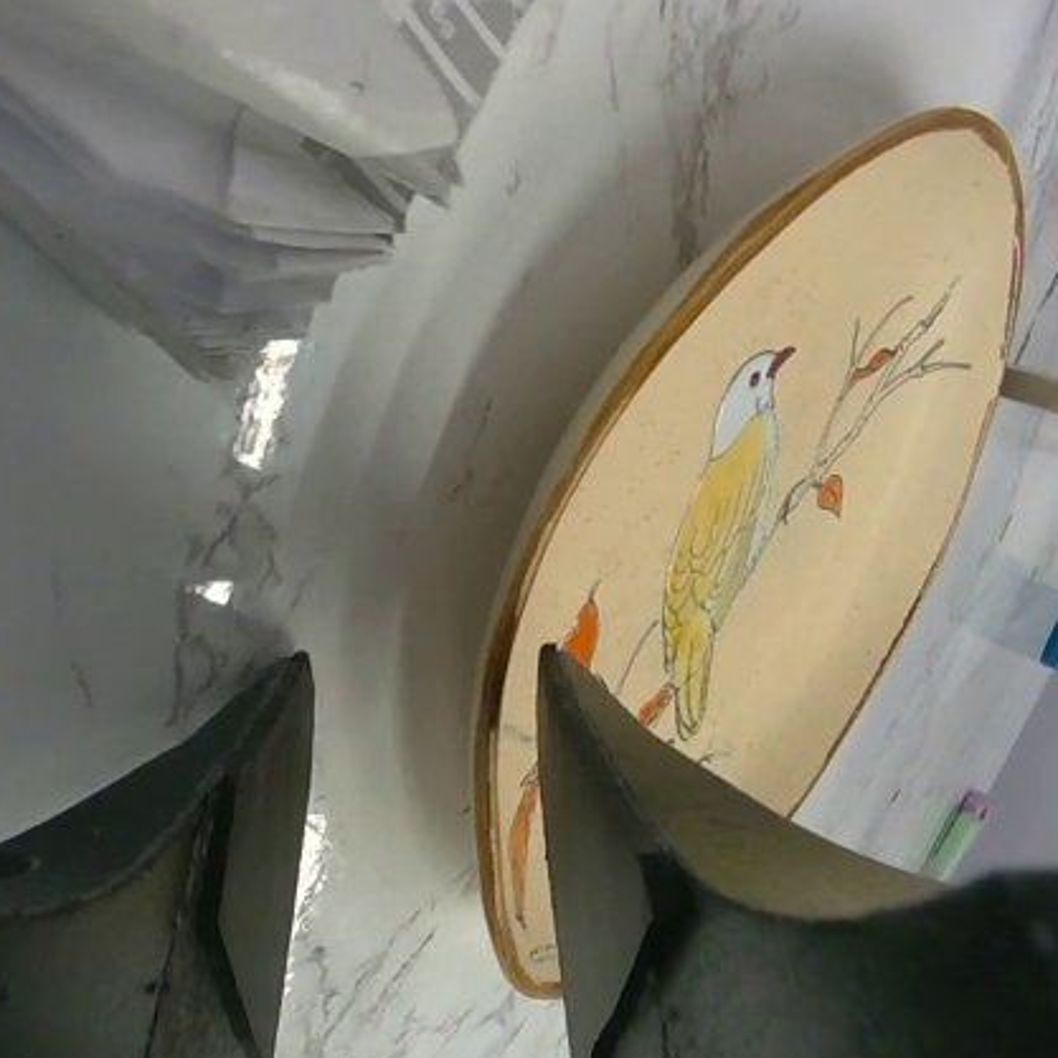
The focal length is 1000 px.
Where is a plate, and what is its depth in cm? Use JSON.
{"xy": [797, 470], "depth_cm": 21.3}
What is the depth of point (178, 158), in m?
0.078
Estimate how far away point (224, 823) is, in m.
0.086
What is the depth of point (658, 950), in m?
0.068
